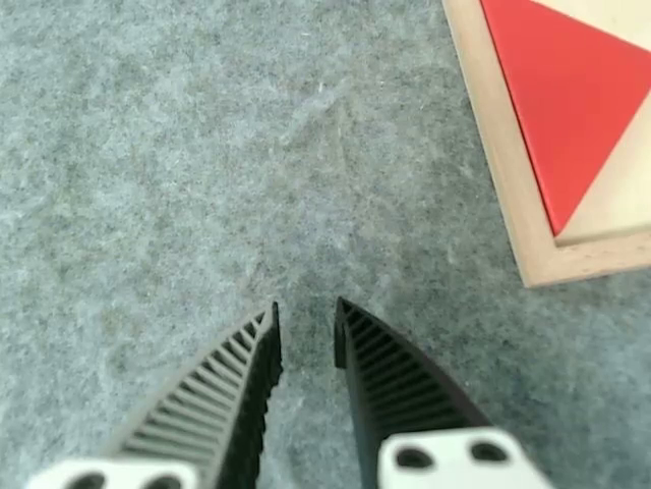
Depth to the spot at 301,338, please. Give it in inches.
5.7 inches

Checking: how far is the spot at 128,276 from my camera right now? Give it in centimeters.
15.0 centimeters

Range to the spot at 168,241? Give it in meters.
0.151 meters

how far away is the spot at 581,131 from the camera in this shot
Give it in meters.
0.145 meters

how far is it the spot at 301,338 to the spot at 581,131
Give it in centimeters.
10.9 centimeters

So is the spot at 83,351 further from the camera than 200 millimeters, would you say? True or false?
false

